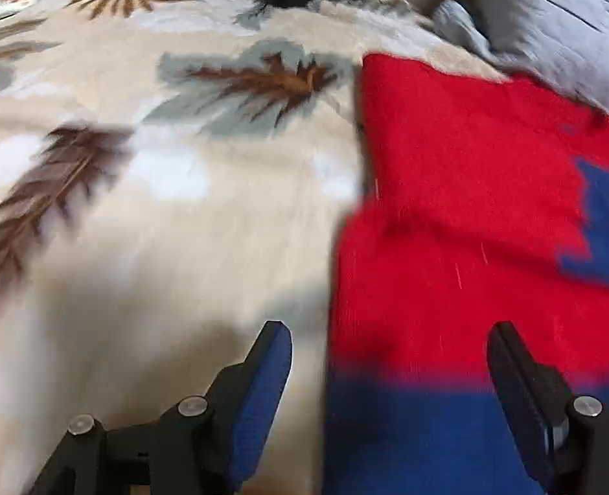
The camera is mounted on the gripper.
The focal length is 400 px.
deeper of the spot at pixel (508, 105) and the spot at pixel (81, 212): the spot at pixel (508, 105)
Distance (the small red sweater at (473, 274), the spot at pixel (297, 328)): 0.10m
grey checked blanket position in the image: no grey checked blanket in this image
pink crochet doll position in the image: not in frame
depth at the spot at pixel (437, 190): 0.20m
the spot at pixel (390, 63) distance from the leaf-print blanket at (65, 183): 0.24m
